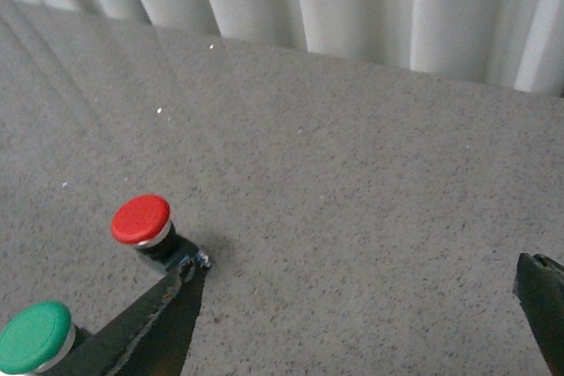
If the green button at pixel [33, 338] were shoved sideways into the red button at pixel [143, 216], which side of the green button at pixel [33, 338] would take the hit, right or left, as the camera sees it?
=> right
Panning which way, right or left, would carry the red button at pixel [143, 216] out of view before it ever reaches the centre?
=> right
